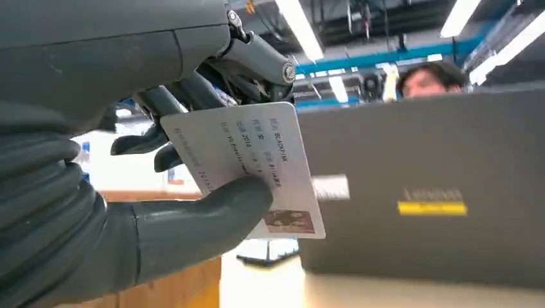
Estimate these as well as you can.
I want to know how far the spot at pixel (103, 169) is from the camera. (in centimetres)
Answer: 60.4 centimetres
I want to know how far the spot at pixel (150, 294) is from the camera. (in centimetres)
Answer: 19.4 centimetres
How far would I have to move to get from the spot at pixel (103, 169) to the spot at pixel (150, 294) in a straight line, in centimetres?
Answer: 50.2 centimetres
